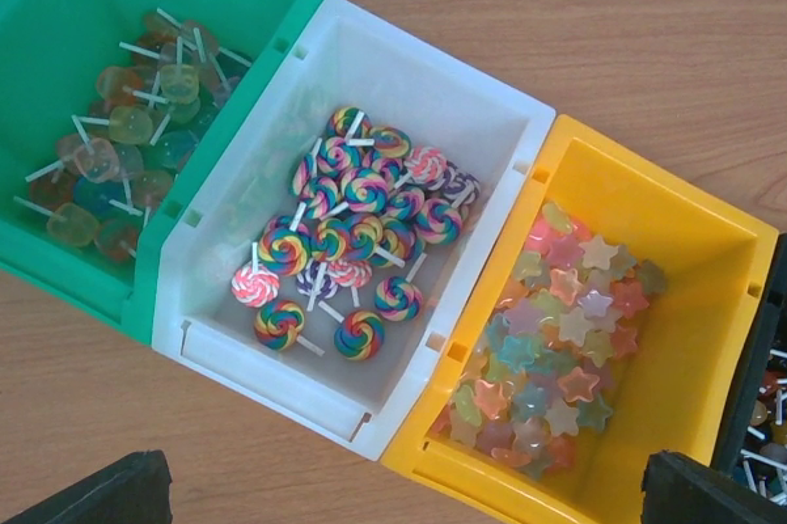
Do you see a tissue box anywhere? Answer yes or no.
No
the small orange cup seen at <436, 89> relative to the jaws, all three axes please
There isn't a small orange cup in this view.
